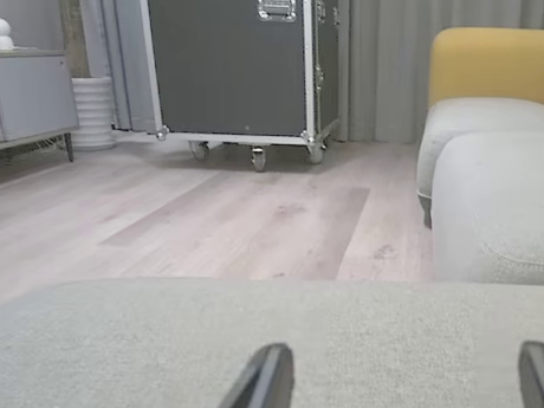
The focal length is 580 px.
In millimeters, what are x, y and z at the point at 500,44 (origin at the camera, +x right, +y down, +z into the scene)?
(1045, -742, 2660)

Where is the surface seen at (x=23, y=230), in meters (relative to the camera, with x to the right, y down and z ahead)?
(-0.764, 0.094, 2.019)

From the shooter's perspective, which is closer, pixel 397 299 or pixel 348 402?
pixel 348 402

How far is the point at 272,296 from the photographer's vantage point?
1.519 ft

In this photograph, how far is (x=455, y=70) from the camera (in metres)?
2.75

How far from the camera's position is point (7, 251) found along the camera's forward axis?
1.81 m

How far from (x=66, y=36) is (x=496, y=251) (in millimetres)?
3157

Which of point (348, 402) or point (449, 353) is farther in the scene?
point (449, 353)

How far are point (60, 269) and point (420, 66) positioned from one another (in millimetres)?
2636

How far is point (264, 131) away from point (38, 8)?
57.00 inches

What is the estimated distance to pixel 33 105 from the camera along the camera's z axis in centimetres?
281.5

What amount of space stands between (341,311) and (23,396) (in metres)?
0.20

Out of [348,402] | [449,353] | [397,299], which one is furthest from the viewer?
[397,299]

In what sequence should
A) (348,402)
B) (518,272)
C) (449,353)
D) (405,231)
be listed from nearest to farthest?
(348,402) < (449,353) < (518,272) < (405,231)

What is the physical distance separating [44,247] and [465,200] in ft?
4.28

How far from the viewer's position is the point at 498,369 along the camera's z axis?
30.7 cm

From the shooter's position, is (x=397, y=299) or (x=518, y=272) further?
(x=518, y=272)

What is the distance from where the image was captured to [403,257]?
5.405 feet

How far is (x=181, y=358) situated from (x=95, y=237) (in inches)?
63.26

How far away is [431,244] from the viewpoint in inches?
69.09

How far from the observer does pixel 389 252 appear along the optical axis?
1691 mm

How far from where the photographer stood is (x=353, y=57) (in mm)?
3696

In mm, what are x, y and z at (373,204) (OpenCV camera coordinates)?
(388, -5, 2244)
